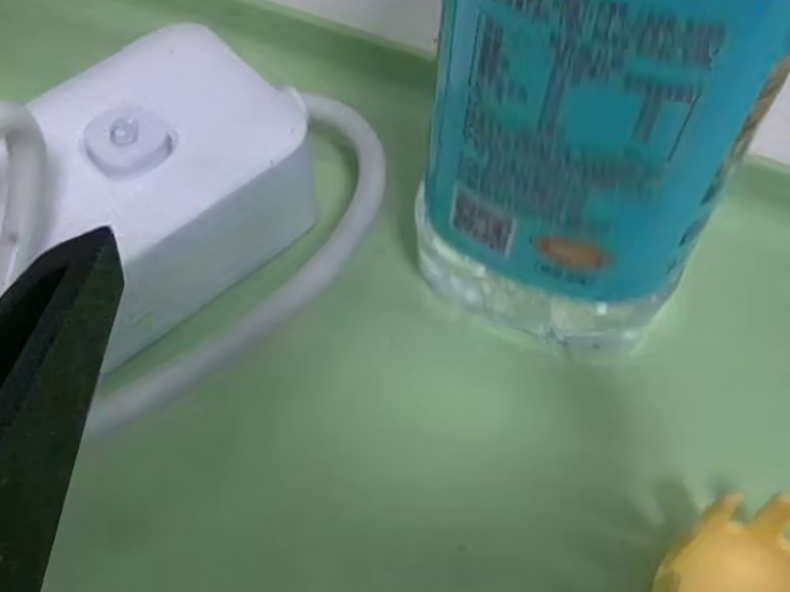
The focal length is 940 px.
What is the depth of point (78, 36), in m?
0.251
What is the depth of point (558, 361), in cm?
20.7
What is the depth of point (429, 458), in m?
0.195
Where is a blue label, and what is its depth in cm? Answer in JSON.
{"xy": [613, 55], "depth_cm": 13.0}
